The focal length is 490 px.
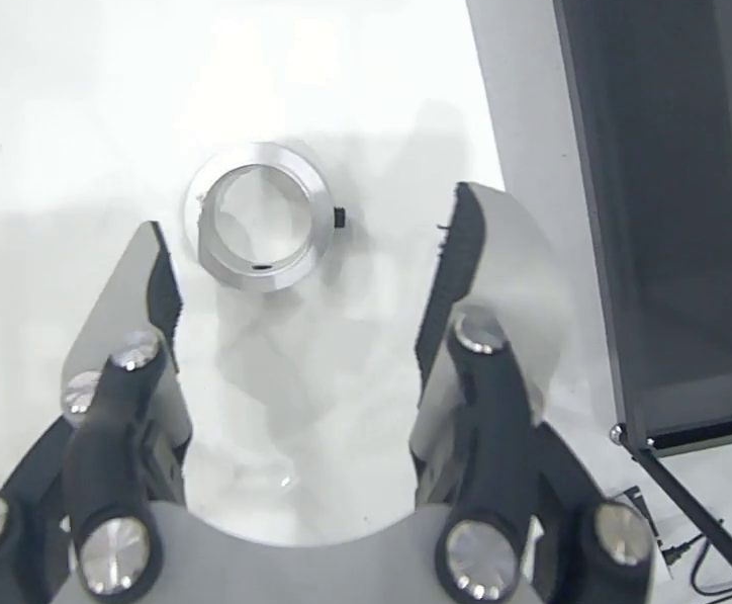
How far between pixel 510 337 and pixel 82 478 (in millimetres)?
75

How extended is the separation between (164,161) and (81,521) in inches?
4.74

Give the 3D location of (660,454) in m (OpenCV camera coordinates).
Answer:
(0.469, 0.243, 0.835)

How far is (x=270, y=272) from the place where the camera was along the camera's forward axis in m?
0.157

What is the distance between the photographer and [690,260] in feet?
2.510

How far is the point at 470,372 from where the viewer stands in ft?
0.283

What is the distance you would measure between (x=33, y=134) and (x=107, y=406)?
124mm

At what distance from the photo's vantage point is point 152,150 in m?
0.150

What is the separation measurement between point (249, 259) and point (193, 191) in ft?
0.100

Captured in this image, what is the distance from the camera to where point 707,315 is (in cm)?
79.1

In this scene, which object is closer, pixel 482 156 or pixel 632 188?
pixel 482 156

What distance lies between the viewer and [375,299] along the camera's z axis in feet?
0.566

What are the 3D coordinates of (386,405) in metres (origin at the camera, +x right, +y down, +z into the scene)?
(0.006, 0.037, 0.186)

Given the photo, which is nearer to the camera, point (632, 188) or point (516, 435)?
point (516, 435)

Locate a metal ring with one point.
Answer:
[256, 230]

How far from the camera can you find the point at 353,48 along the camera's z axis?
0.144 metres

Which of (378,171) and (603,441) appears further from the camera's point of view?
(603,441)

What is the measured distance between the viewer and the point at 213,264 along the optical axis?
155mm

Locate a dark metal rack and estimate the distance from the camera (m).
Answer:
(700, 166), 0.723 m
